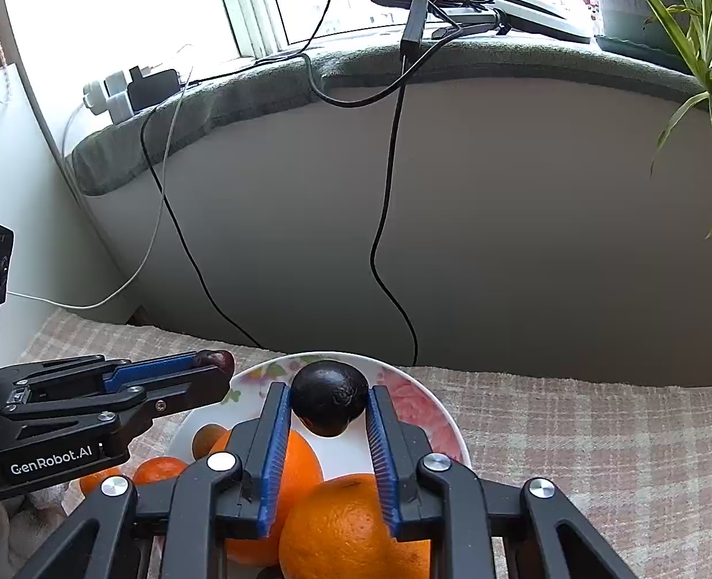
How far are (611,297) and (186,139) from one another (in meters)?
0.457

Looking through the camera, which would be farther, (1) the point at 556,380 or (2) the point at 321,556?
(1) the point at 556,380

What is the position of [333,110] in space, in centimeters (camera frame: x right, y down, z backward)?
(-1.6, -14.5, -26.1)

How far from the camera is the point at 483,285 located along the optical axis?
331 mm

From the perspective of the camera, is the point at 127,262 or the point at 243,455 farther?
the point at 127,262

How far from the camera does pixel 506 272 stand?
0.314 m

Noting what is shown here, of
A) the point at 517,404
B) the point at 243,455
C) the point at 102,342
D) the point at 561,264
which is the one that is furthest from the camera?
the point at 102,342

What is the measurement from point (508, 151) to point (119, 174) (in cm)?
43.7

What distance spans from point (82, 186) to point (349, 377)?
0.517 m

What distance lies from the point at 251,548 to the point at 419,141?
286 mm

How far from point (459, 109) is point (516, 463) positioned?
243 millimetres

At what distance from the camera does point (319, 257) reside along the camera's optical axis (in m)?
0.362

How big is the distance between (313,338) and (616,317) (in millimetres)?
371

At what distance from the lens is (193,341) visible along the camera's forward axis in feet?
1.010

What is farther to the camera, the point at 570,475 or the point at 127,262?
the point at 127,262

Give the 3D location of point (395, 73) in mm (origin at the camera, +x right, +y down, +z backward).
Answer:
(32, -157, -223)

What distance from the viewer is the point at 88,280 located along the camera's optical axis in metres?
0.471

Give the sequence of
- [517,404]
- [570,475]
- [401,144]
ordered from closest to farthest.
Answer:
1. [570,475]
2. [517,404]
3. [401,144]

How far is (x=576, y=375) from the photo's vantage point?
0.372 metres

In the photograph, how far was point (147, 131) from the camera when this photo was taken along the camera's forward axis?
305 millimetres

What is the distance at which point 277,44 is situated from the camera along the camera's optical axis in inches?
34.42

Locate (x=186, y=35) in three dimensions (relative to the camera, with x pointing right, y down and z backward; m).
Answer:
(-0.403, -0.645, -0.641)

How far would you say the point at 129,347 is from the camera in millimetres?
303
